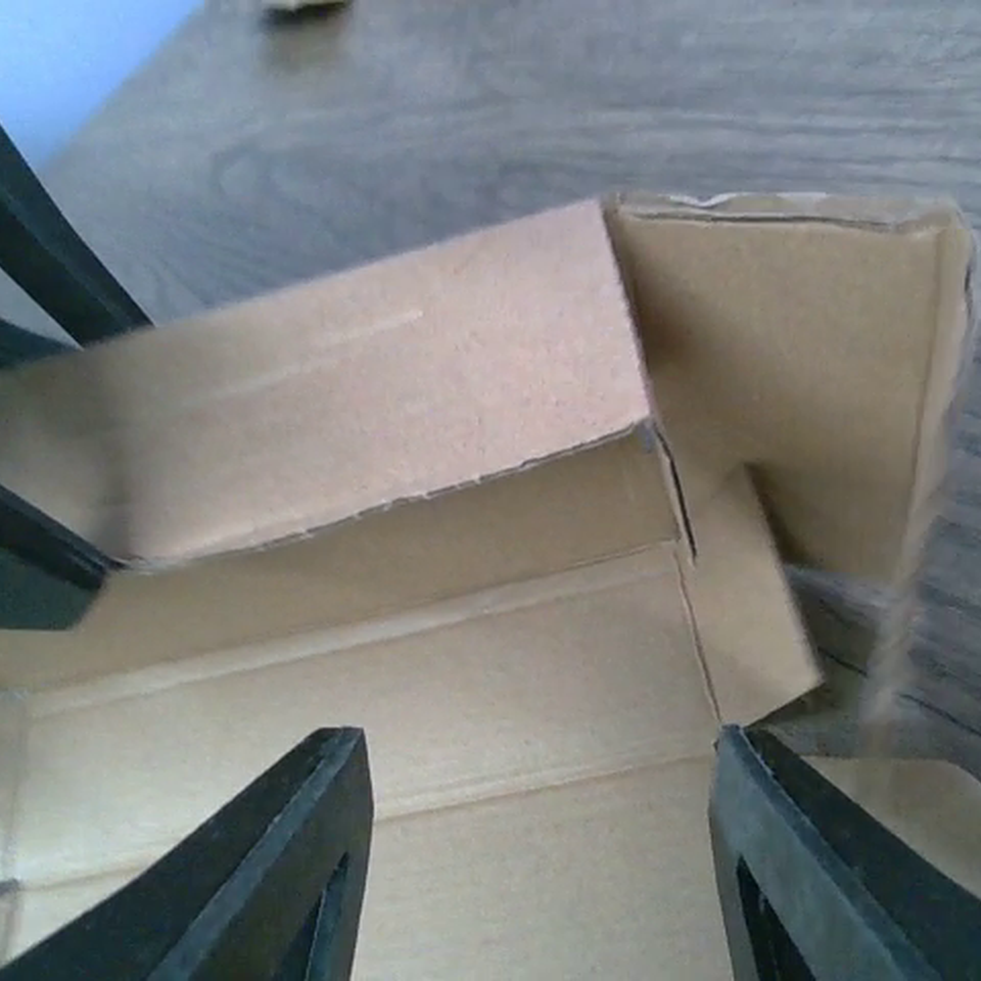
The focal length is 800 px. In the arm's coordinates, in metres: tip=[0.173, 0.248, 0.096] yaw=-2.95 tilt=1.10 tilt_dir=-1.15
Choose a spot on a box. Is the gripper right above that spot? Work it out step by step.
Box: pixel (561, 614)
Spot straight below the gripper: (707, 882)
Offset right in the picture ≈ -0.027 m
Offset up in the picture ≈ 0.060 m
Picture right, in the arm's axes = (cos(yaw), sin(yaw)) = (cos(-2.95), sin(-2.95)) = (-0.982, -0.190)
Picture up, in the arm's axes = (-sin(yaw), cos(yaw)) = (0.190, -0.982)
Move = offset right × picture right + offset up × picture up = -0.027 × (-0.982, -0.190) + 0.060 × (0.190, -0.982) = (0.038, -0.054) m
New position = tip + move = (0.173, 0.248) + (0.038, -0.054) = (0.211, 0.194) m
Distance to move = √(0.038² + (-0.054)²) = 0.066 m
Lined up (within 0.02 m)? 0.066 ≥ 0.02, so no
